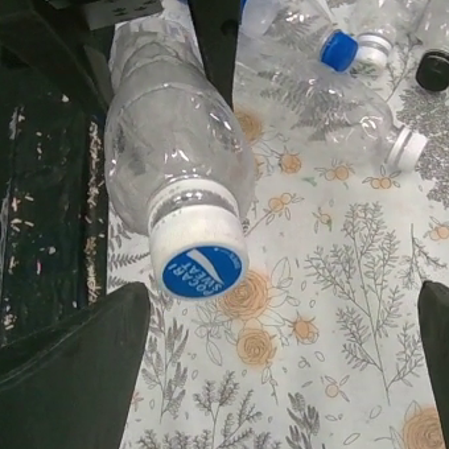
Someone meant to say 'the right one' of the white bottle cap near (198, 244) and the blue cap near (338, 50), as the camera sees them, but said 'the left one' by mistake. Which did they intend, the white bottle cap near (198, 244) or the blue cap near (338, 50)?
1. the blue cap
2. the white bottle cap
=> 1
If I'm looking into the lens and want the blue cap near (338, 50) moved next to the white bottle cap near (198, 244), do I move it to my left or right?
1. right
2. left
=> 1
